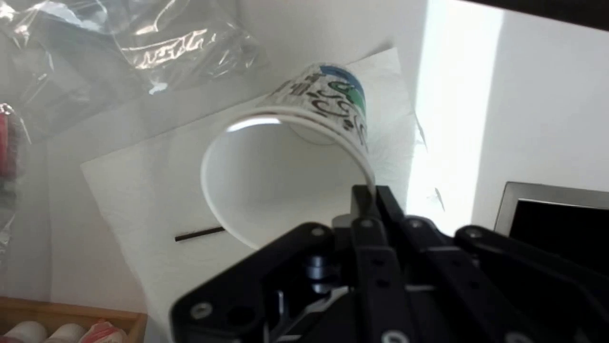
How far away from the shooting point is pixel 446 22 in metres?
0.303

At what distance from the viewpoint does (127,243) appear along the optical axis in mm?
307

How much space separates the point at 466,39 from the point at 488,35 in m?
0.021

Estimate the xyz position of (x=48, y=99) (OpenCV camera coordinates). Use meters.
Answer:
(-0.202, -0.058, 0.273)

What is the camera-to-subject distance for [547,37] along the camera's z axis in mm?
319

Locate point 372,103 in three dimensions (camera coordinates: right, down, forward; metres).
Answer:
(0.057, -0.062, 0.308)

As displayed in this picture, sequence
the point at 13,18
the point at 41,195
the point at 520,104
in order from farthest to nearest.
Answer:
the point at 520,104 > the point at 41,195 > the point at 13,18

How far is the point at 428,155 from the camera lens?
1.075ft

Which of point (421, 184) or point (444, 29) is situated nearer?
point (444, 29)

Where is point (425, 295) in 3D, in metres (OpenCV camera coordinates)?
(0.032, 0.033, 0.093)

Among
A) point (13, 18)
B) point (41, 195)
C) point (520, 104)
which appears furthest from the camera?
point (520, 104)

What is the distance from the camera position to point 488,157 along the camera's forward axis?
337 mm

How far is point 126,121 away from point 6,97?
0.087 m

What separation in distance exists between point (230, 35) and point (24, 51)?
153 millimetres

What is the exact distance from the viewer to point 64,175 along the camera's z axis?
28.8 cm

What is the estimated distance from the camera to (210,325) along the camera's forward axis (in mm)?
81

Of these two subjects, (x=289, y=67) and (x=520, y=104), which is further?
(x=520, y=104)

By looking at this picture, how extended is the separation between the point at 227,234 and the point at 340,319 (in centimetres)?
24.6

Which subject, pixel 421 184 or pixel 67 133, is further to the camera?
pixel 421 184

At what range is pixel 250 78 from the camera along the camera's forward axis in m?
0.290

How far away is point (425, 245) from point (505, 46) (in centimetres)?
28.3

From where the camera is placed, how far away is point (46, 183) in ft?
0.942

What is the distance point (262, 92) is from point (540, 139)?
0.891 ft
